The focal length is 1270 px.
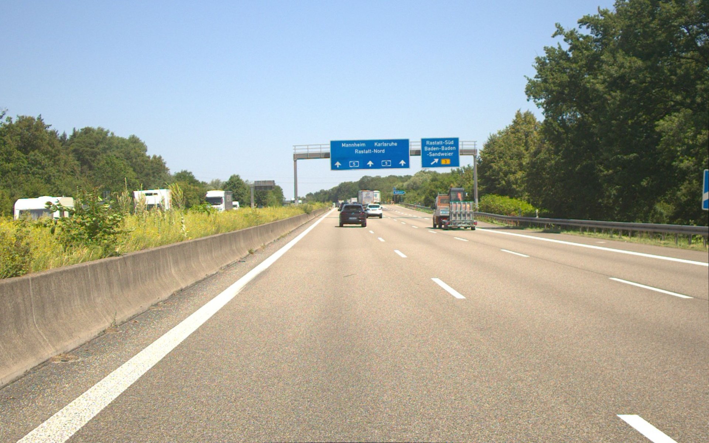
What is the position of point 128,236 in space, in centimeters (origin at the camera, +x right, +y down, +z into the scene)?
(-353, 31, 2001)

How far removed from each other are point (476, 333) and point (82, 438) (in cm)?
768

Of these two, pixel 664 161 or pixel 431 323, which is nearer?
pixel 431 323

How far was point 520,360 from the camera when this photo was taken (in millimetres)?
12633

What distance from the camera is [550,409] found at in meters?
9.51

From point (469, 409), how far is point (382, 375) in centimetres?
197

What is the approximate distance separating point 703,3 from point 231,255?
45149 mm

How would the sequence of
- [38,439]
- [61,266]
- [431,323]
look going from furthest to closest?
[431,323] > [61,266] > [38,439]

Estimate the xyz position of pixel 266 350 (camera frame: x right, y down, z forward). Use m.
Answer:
(-0.91, 1.41, 13.42)

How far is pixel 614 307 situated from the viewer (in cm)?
1921

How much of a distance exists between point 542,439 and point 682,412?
5.21 ft

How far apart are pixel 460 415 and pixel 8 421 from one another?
325cm

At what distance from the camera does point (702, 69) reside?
226 feet

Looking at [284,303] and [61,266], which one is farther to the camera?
[284,303]

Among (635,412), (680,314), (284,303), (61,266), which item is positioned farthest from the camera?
(284,303)

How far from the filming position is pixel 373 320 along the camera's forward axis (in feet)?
56.1

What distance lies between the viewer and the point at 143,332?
49.6 feet

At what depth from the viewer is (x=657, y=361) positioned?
41.2 feet

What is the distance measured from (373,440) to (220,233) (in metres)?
23.4

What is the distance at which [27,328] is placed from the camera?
11697mm

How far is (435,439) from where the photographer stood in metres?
8.35

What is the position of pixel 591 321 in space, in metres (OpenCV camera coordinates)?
(3.22, 1.40, 17.00)

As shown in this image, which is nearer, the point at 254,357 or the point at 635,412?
the point at 635,412
